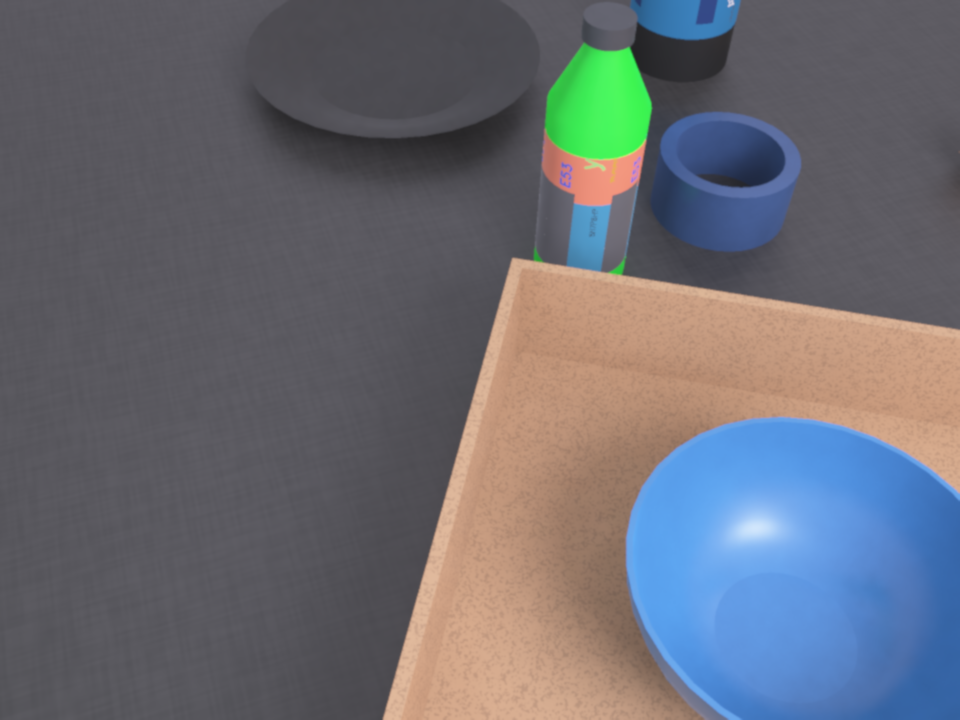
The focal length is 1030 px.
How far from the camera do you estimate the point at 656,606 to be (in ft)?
1.665

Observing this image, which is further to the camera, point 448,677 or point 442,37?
point 442,37

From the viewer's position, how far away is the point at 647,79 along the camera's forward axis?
0.862m

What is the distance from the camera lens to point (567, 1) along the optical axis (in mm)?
943

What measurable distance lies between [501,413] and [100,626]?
24.8cm

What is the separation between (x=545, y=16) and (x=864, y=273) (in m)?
0.387

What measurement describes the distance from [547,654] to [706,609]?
0.281 ft

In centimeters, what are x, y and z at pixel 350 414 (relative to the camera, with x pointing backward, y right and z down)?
(-61.8, -7.8, 3.3)

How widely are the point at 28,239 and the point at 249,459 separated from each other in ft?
0.844

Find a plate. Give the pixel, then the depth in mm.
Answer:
[392,63], 862 mm

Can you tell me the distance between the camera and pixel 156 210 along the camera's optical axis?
0.737 meters

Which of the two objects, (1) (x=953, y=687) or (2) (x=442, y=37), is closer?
(1) (x=953, y=687)

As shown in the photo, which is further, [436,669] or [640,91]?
[640,91]

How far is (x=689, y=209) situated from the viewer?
70.8 centimetres

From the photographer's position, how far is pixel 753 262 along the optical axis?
28.17 inches

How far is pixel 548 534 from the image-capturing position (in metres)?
0.562

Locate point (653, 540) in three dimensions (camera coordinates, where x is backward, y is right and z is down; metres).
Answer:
(-0.519, 0.087, 0.091)

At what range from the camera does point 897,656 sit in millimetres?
508
